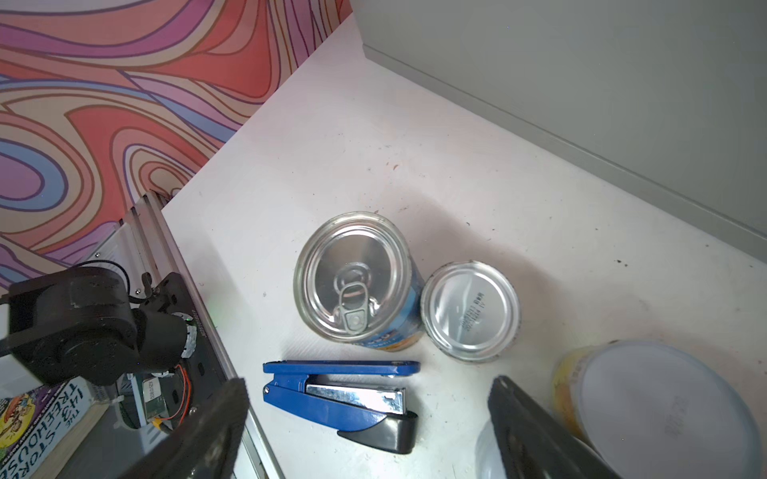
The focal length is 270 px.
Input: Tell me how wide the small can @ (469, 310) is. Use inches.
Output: 2.5 in
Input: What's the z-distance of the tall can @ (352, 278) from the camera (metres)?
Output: About 0.185 m from the camera.
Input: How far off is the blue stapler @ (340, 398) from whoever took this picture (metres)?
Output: The camera is 0.237 m from the blue stapler @ (340, 398).
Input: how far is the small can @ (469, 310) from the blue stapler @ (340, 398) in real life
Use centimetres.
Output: I get 13.7 cm.
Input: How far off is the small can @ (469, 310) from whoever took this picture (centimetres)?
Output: Somewhere near 18.3 cm.
